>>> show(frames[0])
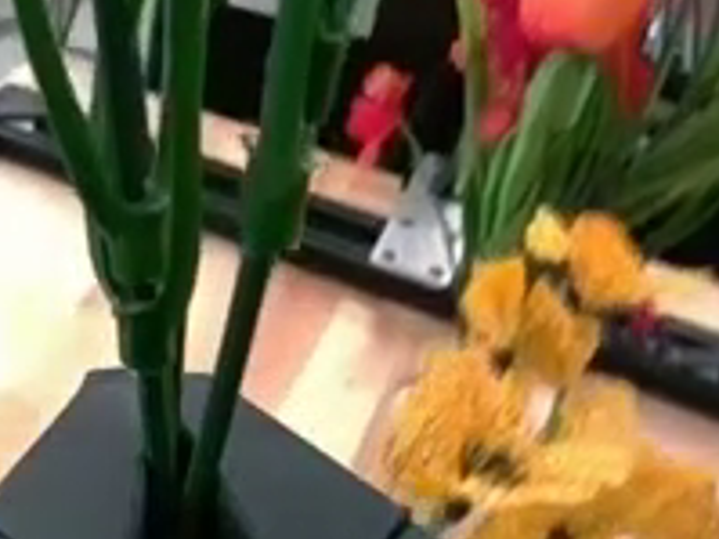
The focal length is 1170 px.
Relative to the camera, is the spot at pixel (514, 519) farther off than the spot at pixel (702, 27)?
no
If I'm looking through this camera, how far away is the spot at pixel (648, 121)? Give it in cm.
Roughly 36.1 centimeters.
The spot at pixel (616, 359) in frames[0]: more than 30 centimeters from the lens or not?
yes
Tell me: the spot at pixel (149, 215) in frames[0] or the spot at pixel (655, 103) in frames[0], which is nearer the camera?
The spot at pixel (149, 215) in frames[0] is nearer the lens.
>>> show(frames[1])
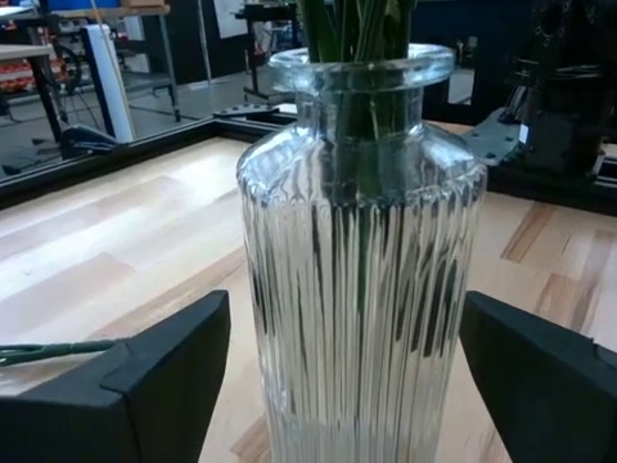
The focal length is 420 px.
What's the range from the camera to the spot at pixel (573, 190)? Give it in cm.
Estimated at 30.1 centimeters.
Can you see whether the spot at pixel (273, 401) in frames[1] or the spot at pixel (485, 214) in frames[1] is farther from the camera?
The spot at pixel (485, 214) in frames[1] is the more distant one.
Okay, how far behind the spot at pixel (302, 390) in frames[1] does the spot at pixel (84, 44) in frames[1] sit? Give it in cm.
231.1 centimeters, approximately.
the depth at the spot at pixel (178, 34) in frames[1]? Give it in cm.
Estimated at 402.4 centimeters.
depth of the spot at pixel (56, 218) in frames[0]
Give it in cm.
73.0 centimeters from the camera.
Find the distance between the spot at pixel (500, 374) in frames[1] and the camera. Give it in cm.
8.7 centimeters.
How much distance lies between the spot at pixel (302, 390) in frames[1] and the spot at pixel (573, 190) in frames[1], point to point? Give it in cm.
My estimate is 29.2 centimeters.
